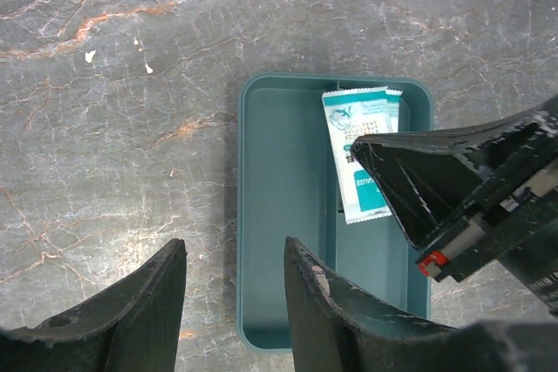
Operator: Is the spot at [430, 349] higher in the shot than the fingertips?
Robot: no
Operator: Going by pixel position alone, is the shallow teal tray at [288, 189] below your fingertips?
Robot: no
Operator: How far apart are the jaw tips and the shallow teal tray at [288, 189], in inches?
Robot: approx. 7.0 inches
